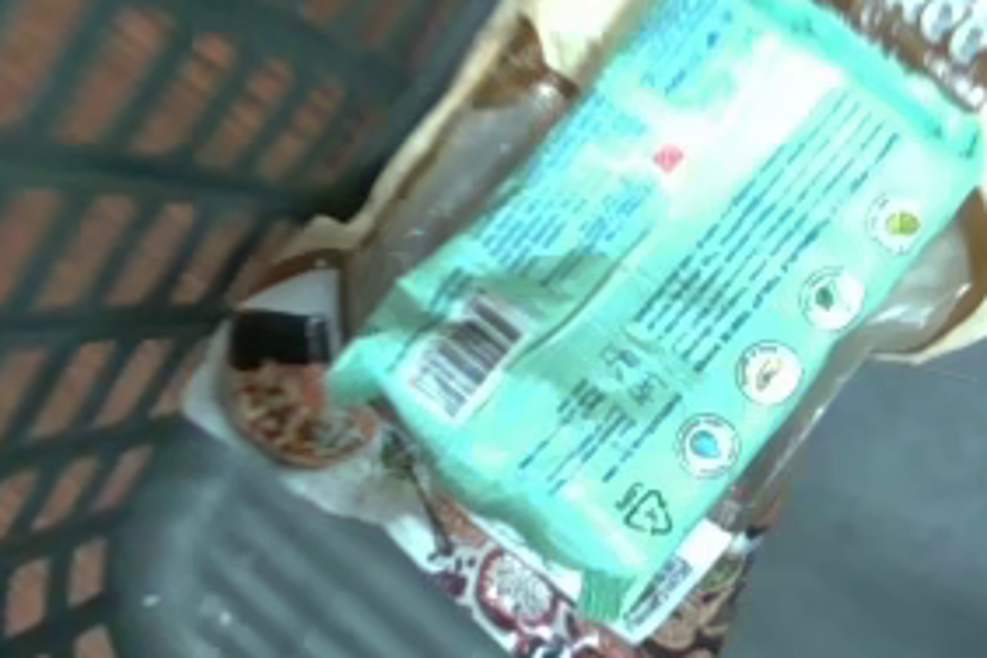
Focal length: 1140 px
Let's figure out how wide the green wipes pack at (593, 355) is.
7.1 centimetres
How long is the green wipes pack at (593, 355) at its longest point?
12.5 centimetres
